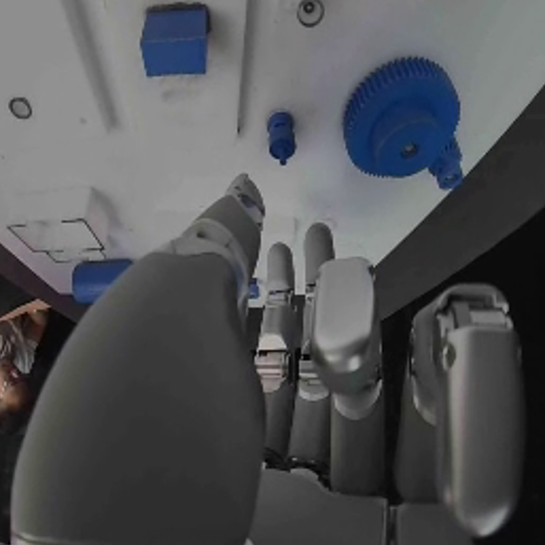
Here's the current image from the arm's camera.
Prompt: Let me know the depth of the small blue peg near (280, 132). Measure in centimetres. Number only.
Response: 13.7

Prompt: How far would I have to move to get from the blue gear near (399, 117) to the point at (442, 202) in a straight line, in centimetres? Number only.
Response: 12.2

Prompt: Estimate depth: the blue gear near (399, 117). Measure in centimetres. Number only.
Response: 12.0

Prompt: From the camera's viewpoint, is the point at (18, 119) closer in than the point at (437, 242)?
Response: yes

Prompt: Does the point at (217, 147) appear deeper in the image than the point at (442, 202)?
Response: no

